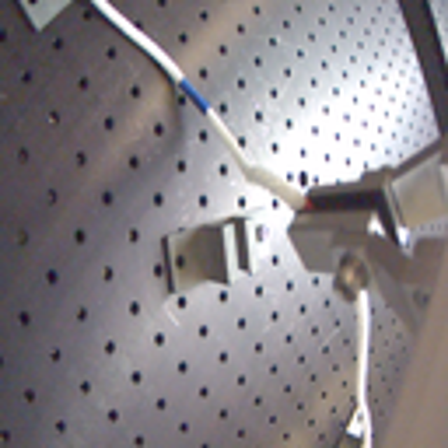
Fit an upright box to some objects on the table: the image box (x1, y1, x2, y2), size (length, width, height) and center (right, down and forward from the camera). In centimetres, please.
gray metal bracket: [161, 214, 262, 294]; [8.0, 3.4, 2.9]; [0.2, 1.5, 24.8] cm

